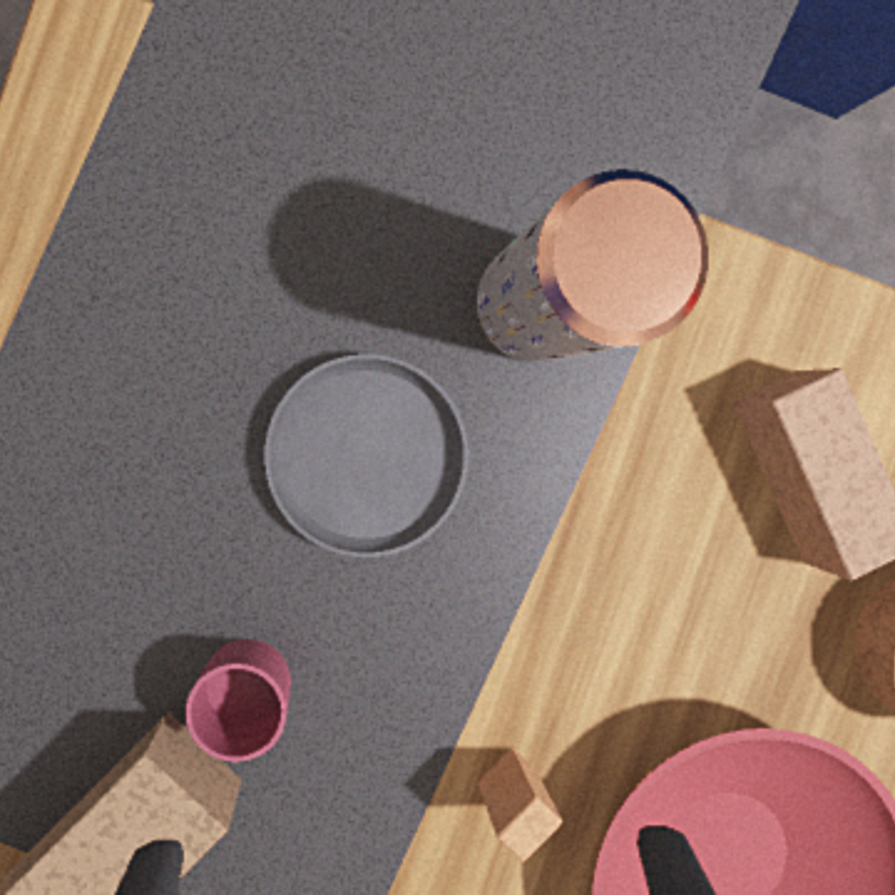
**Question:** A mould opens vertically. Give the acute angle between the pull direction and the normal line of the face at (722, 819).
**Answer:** roughly 0°

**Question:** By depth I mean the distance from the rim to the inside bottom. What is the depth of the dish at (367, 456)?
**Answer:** roughly 1.1 centimeters

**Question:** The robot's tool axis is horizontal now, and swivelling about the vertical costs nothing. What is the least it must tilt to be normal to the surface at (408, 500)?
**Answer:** roughly 90°

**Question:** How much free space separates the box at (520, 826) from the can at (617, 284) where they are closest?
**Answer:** roughly 17.5 centimeters

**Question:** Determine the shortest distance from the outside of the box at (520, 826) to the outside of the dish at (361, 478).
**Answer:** roughly 10.6 centimeters

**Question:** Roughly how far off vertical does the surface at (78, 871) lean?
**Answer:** roughly 90°

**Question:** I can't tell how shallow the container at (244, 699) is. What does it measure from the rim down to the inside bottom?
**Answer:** roughly 3.6 centimeters

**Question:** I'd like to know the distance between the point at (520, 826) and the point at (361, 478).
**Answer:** roughly 15.7 centimeters

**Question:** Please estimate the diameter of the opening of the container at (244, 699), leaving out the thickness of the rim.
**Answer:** roughly 3.6 centimeters

